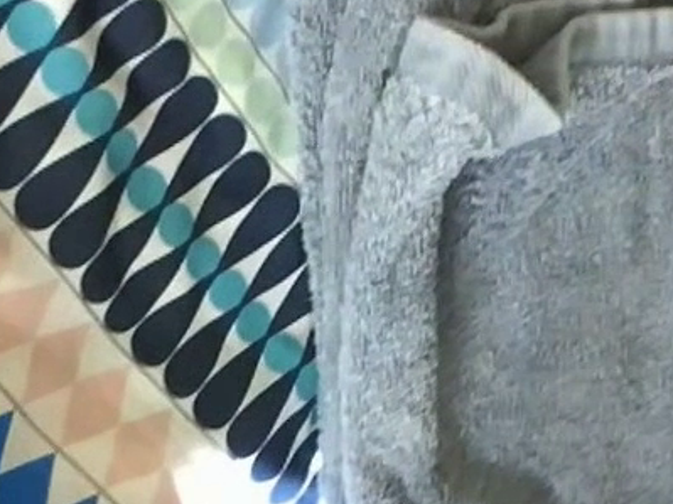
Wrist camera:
Q: What distance is the spot at pixel (198, 80) from the camera at? Roughly is fine.
A: About 48 cm.
Q: Identify whichever of the spot at pixel (334, 310) and the towel at (646, 275) lies farther from the camera.
A: The towel at (646, 275) is further.
Q: Depth of the spot at pixel (390, 312) from the viewer? Roughly is fine.
A: It's roughly 49 cm from the lens.
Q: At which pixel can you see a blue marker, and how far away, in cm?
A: I don't see the blue marker anywhere in the frame.
